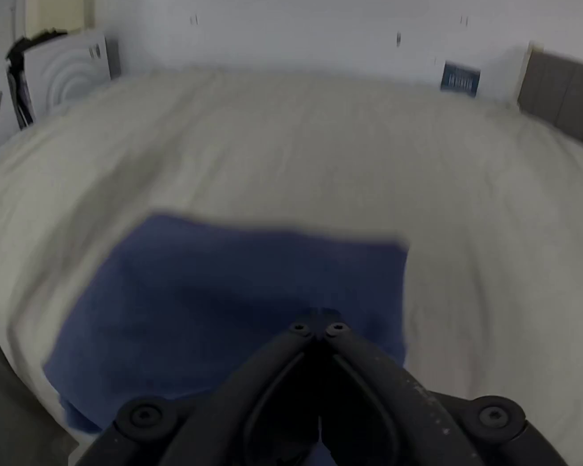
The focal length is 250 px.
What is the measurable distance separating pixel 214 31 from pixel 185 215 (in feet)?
3.857

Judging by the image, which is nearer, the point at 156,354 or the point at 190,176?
the point at 156,354

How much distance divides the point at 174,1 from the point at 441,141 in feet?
4.594

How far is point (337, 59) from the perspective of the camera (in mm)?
889

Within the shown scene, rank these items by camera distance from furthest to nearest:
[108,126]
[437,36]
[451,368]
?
1. [437,36]
2. [108,126]
3. [451,368]

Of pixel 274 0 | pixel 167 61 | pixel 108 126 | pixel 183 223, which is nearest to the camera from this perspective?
pixel 183 223

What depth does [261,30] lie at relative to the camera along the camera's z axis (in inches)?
34.30

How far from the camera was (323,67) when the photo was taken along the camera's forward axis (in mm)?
930

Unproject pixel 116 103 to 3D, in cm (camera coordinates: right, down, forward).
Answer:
(-53.7, -35.7, 57.1)

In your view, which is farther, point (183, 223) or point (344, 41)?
point (344, 41)

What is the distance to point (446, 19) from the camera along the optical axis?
62.4 cm

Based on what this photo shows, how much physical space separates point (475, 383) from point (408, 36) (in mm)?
1147

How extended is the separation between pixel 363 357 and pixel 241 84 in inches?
29.19

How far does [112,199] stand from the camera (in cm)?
26.1

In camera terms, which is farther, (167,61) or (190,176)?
(167,61)

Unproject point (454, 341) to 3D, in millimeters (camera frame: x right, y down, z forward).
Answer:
(113, 83, 147)

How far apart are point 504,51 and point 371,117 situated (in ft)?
3.098

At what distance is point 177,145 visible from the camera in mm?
346

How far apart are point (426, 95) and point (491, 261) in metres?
0.669

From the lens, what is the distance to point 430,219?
233 millimetres

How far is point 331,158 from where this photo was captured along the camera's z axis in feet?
1.039

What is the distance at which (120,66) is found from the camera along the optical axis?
1129 millimetres

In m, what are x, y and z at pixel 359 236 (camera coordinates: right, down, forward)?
(0.061, 0.004, 0.220)
